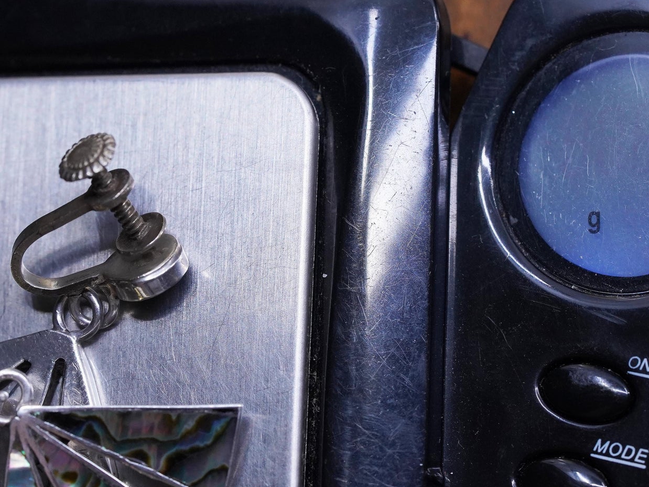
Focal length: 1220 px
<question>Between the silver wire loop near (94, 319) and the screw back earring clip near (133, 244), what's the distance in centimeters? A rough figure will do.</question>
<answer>1 cm</answer>
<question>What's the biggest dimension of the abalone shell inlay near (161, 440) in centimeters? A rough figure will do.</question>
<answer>2 cm</answer>
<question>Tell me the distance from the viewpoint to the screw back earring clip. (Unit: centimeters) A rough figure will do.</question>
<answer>13 cm</answer>
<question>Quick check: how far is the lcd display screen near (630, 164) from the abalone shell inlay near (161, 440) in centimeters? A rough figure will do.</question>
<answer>6 cm</answer>
